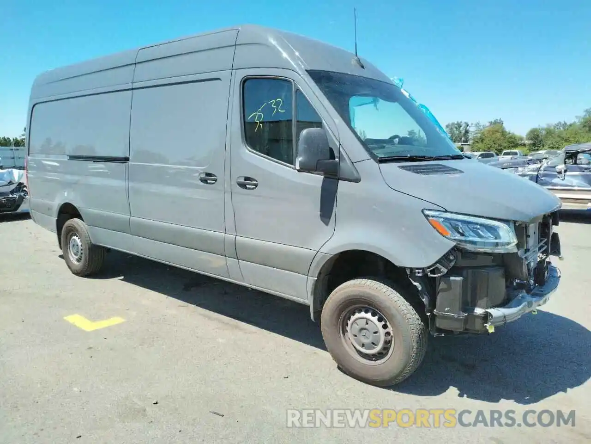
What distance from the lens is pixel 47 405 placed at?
3.22 meters

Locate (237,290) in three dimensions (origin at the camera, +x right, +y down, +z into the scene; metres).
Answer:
(-0.75, 0.87, 5.87)

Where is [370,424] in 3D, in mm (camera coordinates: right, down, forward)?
(505, 1367, 3096)

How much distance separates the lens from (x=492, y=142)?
6241 cm

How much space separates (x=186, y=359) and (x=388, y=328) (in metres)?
1.76

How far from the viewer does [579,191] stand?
11.2 metres

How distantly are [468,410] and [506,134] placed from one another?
69.1 metres

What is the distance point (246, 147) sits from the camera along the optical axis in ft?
13.4

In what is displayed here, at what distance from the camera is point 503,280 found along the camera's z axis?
3.18 metres

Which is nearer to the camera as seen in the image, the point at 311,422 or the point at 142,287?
the point at 311,422

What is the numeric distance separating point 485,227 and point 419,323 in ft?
2.68

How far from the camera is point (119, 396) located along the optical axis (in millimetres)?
3350

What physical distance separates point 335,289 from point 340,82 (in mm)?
1763

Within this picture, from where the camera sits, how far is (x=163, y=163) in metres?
4.83

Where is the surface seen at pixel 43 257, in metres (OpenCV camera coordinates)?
(-4.26, 0.60, 7.74)

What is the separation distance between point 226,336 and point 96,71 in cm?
377

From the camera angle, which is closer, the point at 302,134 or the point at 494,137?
the point at 302,134

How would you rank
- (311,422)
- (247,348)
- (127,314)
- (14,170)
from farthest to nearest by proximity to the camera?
(14,170) → (127,314) → (247,348) → (311,422)

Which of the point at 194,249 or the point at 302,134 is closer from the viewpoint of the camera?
the point at 302,134

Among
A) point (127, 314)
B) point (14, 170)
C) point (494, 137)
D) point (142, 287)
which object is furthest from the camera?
point (494, 137)

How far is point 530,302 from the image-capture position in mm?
3268

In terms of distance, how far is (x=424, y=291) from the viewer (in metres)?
3.22

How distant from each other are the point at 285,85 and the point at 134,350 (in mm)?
2696
